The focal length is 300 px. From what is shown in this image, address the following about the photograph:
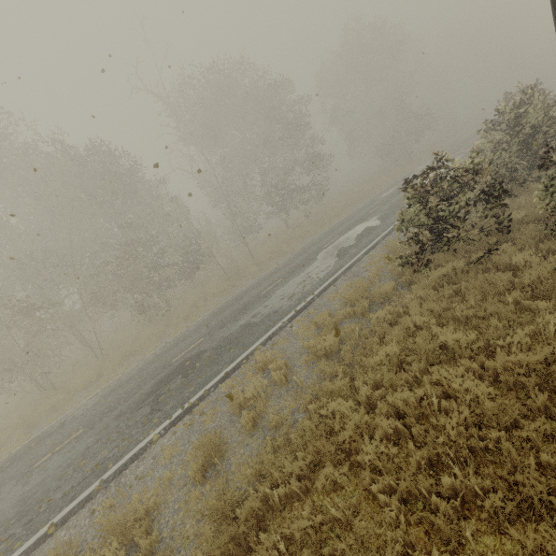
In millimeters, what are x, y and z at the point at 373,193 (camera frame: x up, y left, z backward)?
(7831, -8872, -28091)

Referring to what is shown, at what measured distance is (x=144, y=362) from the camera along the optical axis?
45.1 feet

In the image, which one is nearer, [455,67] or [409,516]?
[409,516]

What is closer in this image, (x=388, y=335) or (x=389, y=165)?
(x=388, y=335)

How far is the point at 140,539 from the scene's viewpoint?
5.09 meters

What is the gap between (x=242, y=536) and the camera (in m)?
4.18

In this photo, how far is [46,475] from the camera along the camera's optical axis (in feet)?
27.3

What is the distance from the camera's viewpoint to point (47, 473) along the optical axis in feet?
27.5

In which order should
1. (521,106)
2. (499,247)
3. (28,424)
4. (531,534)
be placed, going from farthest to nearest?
(28,424) > (521,106) > (499,247) > (531,534)

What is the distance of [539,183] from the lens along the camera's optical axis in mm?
11445

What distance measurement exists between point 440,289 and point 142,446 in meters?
8.79

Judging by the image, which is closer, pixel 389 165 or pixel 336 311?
pixel 336 311

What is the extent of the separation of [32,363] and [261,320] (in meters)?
15.2

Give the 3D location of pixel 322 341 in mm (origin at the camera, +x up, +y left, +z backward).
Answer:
(-1642, -1146, -7701)

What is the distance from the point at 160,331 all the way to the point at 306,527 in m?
14.8

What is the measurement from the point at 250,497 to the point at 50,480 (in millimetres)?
6758

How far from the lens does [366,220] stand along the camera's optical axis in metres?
18.3

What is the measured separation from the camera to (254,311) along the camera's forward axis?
12.7 meters

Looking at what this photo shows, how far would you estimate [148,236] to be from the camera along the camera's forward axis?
20.3 m

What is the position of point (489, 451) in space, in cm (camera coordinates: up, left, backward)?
(-240, -291, -414)

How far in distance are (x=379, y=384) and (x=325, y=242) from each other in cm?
1281

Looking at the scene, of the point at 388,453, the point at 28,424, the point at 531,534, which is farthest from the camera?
the point at 28,424

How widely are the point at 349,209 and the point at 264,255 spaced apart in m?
9.32
